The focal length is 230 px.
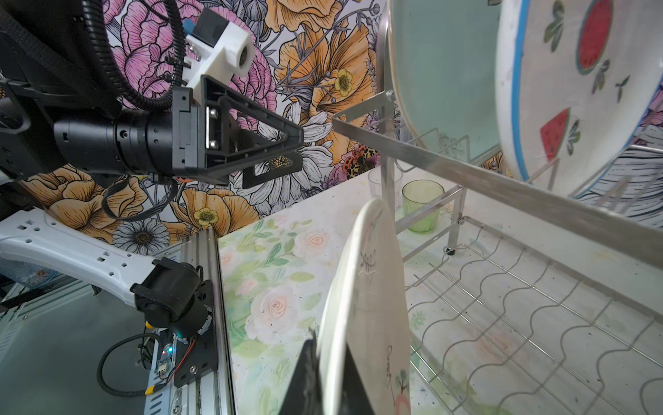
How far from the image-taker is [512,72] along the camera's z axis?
0.098m

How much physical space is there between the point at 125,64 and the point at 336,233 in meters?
0.552

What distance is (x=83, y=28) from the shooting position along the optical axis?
165 millimetres

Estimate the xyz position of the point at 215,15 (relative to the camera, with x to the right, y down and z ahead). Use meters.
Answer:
(-0.099, -0.174, 0.211)

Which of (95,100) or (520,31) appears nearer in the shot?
(520,31)

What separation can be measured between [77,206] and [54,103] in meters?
0.541

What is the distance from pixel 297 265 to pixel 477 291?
352mm

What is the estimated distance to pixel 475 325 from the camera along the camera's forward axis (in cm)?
36.5

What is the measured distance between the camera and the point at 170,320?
1.231 ft

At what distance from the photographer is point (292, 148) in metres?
0.189

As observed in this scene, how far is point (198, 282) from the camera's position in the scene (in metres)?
0.407

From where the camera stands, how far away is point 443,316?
1.265 feet

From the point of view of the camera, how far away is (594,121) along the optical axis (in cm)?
17.1

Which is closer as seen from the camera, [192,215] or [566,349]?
[566,349]

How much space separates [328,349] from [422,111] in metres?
0.169

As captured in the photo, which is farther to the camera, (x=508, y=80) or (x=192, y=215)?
(x=192, y=215)

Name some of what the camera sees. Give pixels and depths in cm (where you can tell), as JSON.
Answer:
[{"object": "white watermelon-print plate", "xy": [574, 90], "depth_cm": 14.9}, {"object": "cream plate", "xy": [370, 287]}]

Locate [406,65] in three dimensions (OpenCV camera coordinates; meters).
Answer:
(0.055, -0.097, 0.157)
